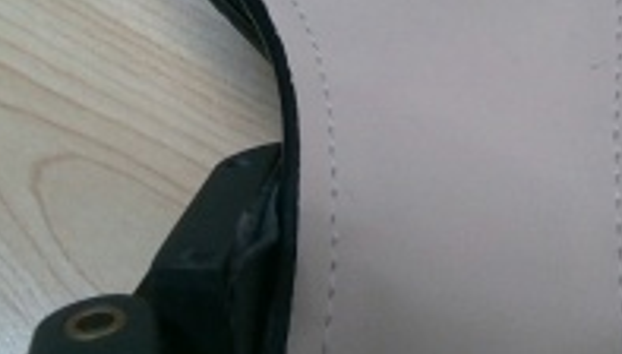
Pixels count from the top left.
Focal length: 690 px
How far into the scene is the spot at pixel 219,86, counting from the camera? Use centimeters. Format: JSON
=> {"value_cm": 14.6}
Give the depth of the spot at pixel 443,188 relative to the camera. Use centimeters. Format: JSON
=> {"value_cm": 7.3}
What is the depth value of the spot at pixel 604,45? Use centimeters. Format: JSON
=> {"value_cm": 7.5}
